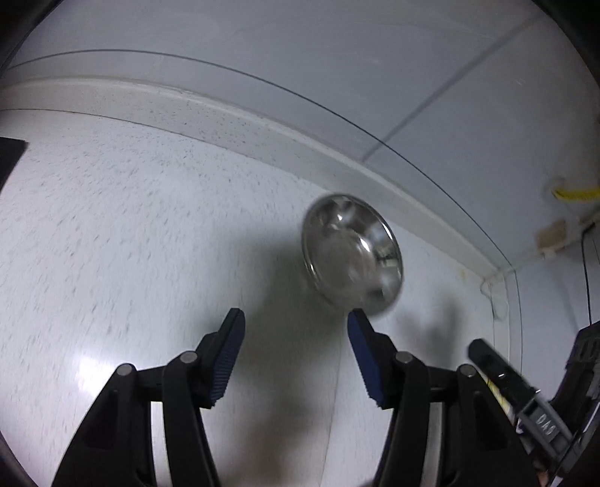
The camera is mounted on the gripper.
Question: Who's closer to the camera, the shiny steel bowl at 351,256 or the white speckled counter at 132,225?
Answer: the white speckled counter

Question: Depth of pixel 407,67 from the viewer? Report lengths in millimeters.
Answer: 125 millimetres

Question: Compare the depth of pixel 155,293 and pixel 311,275; which is closer to the camera?
Answer: pixel 155,293

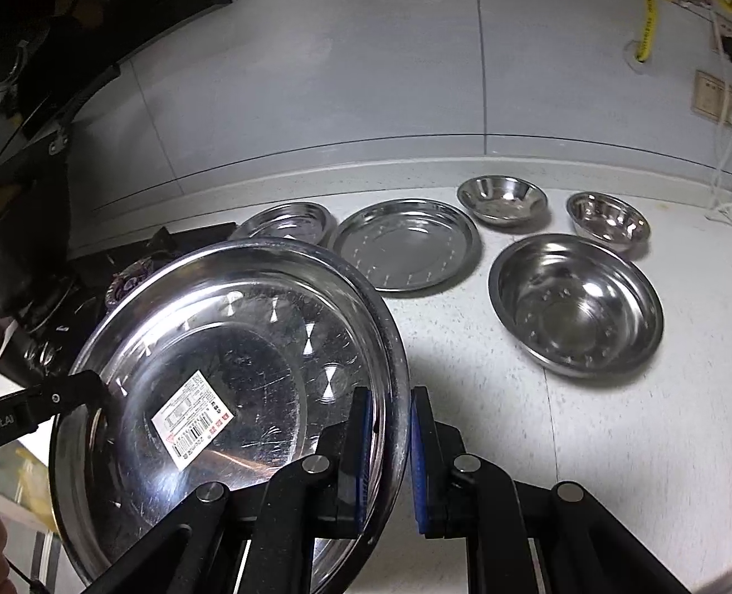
Question: Who's closer to the camera, the big plate at 225,381 or the counter at 632,437?
Answer: the big plate

Question: Depth of the big bowl at 576,306 from the viewer? Report lengths in millimeters.
Answer: 317 millimetres

Question: Compare the depth of pixel 537,432 and pixel 583,174; which is closer to the camera?
Answer: pixel 537,432

